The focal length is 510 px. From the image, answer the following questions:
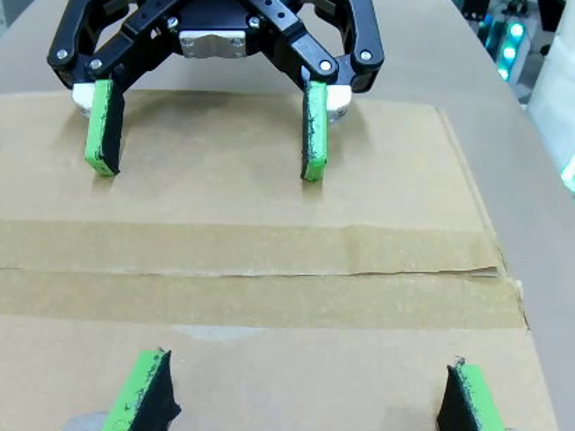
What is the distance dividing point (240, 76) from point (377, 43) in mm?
274

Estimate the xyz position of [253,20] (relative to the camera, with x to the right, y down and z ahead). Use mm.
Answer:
(-15, -90, 220)

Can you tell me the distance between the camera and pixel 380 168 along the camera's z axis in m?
0.234

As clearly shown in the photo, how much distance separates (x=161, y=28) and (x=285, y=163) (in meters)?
0.086

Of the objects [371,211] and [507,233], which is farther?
[507,233]

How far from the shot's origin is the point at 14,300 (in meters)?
0.170

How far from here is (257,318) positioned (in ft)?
0.570

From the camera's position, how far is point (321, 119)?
0.211 metres

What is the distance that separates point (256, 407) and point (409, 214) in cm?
10.8

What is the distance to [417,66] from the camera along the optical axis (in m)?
0.518

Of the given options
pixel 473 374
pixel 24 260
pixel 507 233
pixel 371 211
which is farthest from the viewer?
pixel 507 233

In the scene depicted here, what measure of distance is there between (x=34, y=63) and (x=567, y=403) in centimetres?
57.1

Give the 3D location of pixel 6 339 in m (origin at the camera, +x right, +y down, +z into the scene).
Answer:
(-0.101, 0.044, 0.158)

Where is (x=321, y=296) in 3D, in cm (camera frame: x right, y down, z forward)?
(1.2, 2.9, 18.2)

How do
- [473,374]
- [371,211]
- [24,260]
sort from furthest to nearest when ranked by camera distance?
[371,211] → [24,260] → [473,374]

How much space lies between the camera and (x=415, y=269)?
0.630 feet

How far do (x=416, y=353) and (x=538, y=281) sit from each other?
0.687 feet

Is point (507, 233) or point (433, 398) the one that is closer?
point (433, 398)

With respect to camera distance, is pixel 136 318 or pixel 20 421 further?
pixel 136 318

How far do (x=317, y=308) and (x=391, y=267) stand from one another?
0.036 metres

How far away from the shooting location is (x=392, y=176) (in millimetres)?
230

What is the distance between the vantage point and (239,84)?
460mm

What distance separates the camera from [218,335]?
16.8 cm
